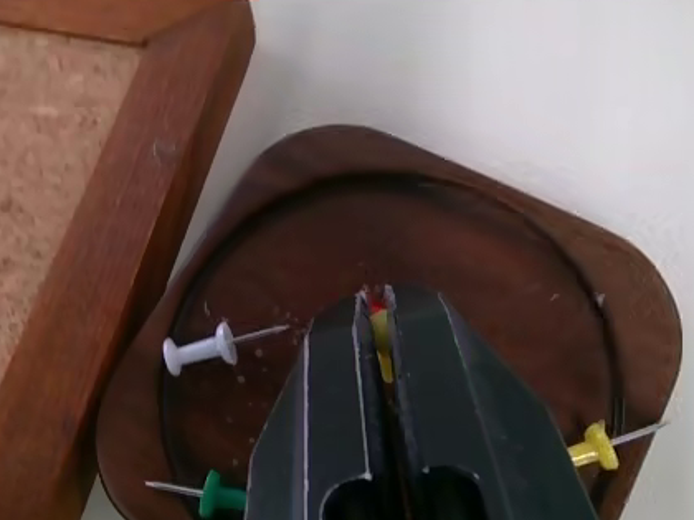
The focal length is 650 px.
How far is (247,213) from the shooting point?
132mm

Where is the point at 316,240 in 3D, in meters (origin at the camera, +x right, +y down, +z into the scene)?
(-0.006, -0.004, 0.132)

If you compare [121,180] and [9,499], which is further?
[121,180]

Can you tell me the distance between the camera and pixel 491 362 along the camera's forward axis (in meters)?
0.077

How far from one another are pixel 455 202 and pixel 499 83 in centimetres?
3.6

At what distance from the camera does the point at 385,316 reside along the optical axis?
9.3 cm

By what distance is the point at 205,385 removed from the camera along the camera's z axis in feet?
0.391

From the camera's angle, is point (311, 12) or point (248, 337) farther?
point (311, 12)

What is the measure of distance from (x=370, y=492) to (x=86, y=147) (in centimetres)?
10.5

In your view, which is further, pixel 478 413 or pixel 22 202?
pixel 22 202

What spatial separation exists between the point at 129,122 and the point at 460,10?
82mm

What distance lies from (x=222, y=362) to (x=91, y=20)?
0.085m

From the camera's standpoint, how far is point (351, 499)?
0.063 m

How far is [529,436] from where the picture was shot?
6.8 centimetres

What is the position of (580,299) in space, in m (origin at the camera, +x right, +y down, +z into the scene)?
(0.044, 0.008, 0.127)

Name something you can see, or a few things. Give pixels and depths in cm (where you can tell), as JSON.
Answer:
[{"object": "red-headed pushpin", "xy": [377, 307]}, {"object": "dark brown tray", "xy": [484, 233], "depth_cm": 13.2}]

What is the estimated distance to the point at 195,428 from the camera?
11.6cm

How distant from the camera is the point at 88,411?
117mm
